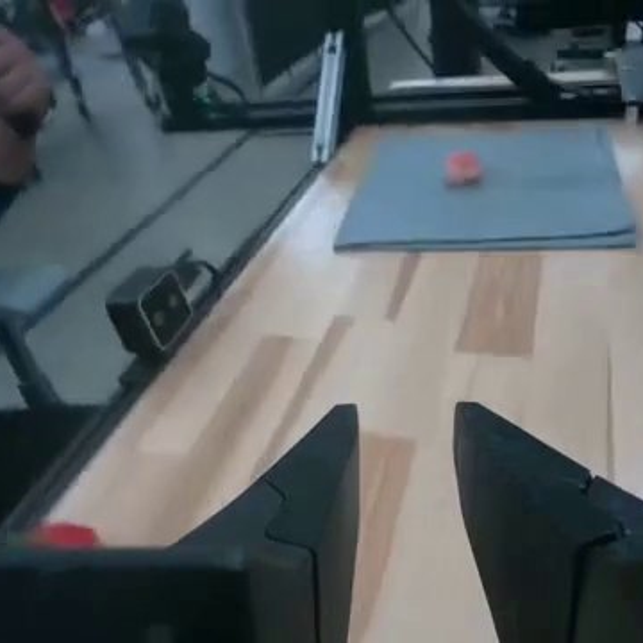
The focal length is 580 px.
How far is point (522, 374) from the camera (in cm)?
33.4
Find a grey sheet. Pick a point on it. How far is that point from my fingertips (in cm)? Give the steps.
Where the fingertips would meet: pixel (407, 422), depth ≈ 10.9 cm
Grey sheet: pixel (495, 188), depth ≈ 51.6 cm
Ahead = object depth - fingertip depth = 51.6 - 10.9 = 40.7 cm
Right of the fingertips ≈ 11.8 cm
Down from the fingertips ≈ -13.9 cm
Total distance = √(ahead² + right² + down²) = √(40.7² + 11.8² + (-13.9)²) = 44.6 cm
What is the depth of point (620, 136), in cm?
57.8
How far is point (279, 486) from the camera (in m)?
0.07
